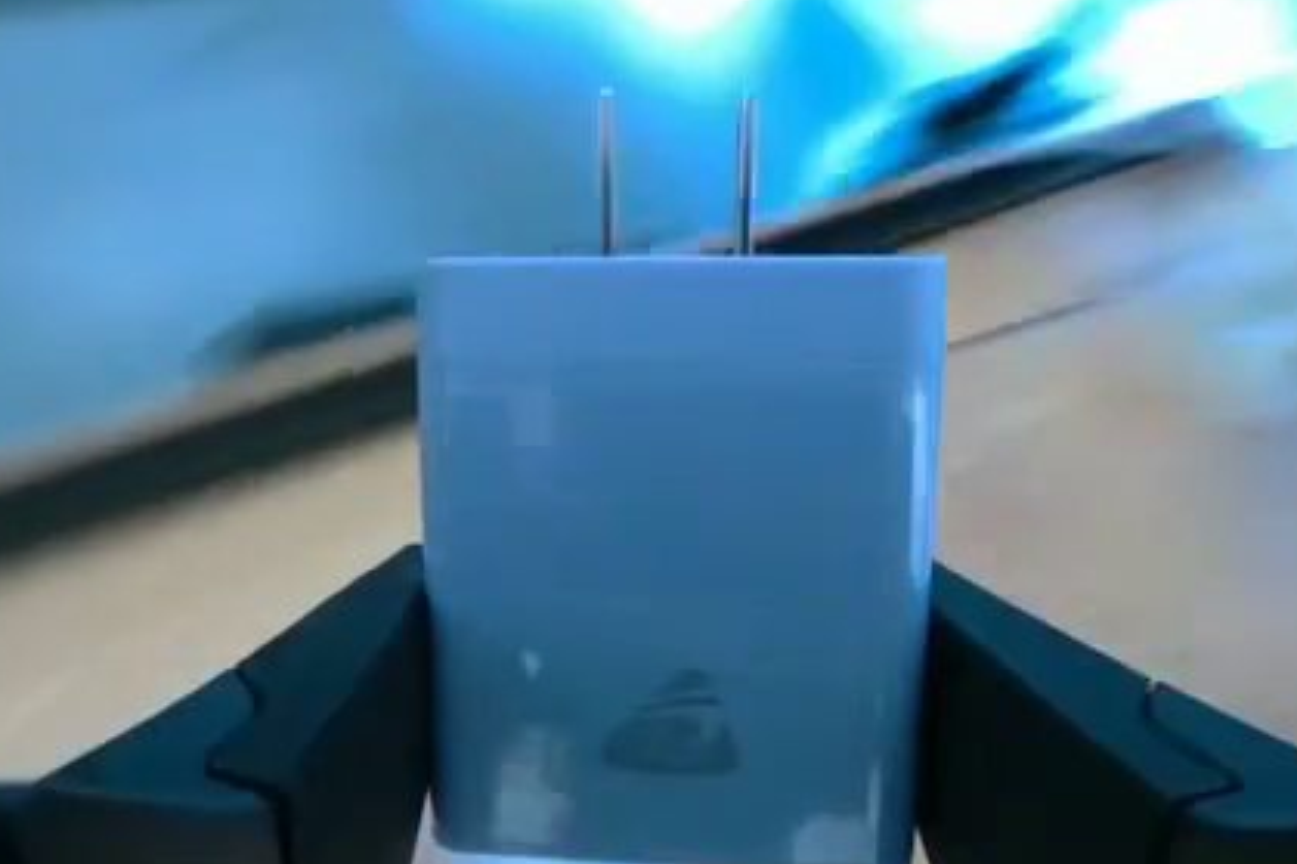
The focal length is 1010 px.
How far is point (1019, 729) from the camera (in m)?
0.075
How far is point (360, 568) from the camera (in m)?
0.315
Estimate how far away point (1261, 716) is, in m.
0.410
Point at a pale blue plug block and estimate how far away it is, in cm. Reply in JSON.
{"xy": [679, 472], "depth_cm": 9.0}
